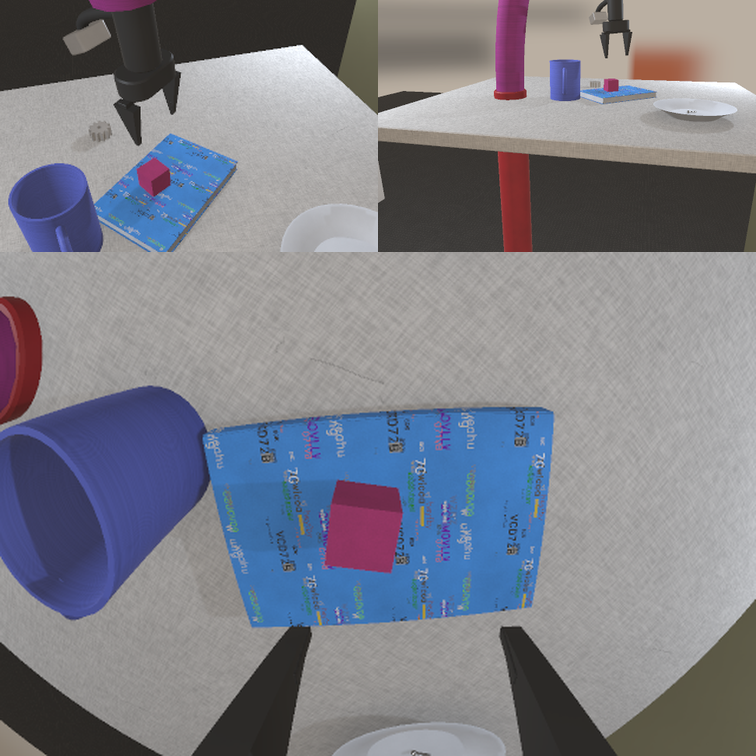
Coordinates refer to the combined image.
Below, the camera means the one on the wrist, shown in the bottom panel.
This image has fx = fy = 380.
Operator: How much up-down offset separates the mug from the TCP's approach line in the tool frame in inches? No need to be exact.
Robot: 2 up
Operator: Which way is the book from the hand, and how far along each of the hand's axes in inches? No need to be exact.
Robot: 1 right, 0 up and 4 forward
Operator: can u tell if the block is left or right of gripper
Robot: left
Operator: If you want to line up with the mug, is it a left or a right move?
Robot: left
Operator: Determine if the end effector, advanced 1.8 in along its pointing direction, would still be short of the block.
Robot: Yes
